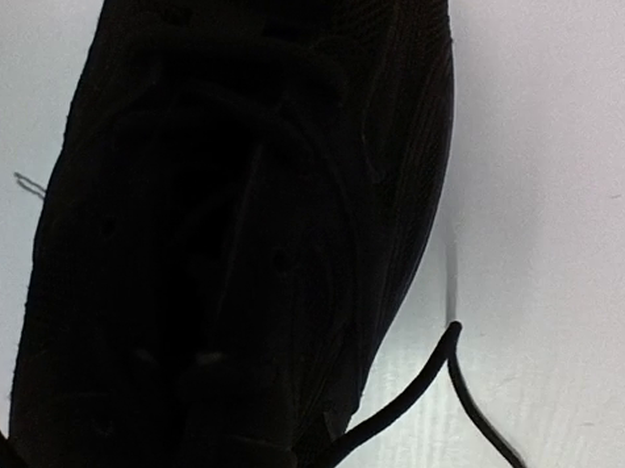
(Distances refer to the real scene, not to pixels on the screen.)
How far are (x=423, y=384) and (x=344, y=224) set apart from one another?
3.88 inches

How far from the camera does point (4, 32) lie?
0.647ft

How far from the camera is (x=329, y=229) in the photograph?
90 mm

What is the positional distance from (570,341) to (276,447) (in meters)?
0.13

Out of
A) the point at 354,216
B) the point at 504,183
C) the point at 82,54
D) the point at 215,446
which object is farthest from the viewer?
the point at 82,54

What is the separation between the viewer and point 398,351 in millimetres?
168

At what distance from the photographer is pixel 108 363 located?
3.00 inches

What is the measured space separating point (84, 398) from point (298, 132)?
66 millimetres

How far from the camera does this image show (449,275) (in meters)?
0.16

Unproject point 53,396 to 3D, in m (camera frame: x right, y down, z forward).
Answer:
(-0.051, 0.032, 0.076)

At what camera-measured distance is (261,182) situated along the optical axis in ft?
0.28

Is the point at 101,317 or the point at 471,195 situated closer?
the point at 101,317

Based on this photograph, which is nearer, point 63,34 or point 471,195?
point 471,195

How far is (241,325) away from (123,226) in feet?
0.10

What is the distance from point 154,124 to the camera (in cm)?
8.7

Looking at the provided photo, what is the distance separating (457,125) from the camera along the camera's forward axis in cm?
15.4

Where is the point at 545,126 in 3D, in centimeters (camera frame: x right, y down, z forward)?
(8.4, -3.8, 14.6)

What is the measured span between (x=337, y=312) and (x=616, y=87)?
13.7cm

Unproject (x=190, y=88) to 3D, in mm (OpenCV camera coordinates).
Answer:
(-24, -30, 87)

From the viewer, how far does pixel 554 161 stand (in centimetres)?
14.7

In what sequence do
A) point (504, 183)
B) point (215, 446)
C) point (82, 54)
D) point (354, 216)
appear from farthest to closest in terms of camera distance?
point (82, 54)
point (504, 183)
point (354, 216)
point (215, 446)

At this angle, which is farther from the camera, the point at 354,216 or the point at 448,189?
the point at 448,189

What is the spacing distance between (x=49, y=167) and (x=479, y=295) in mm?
203
